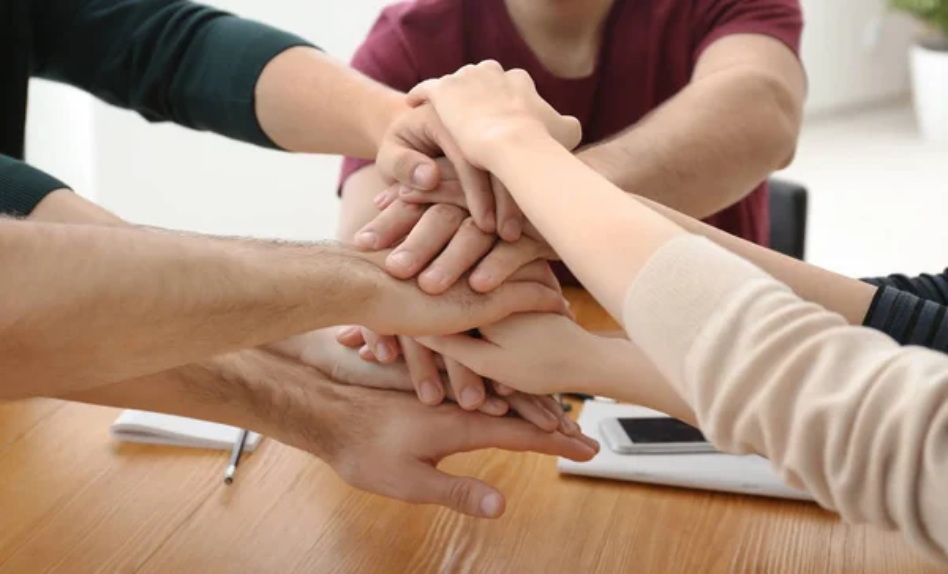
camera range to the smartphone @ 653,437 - 138 cm
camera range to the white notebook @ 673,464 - 135 cm
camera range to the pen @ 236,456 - 138 cm
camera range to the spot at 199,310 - 121 cm
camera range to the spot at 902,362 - 99 cm
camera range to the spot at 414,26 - 181 cm
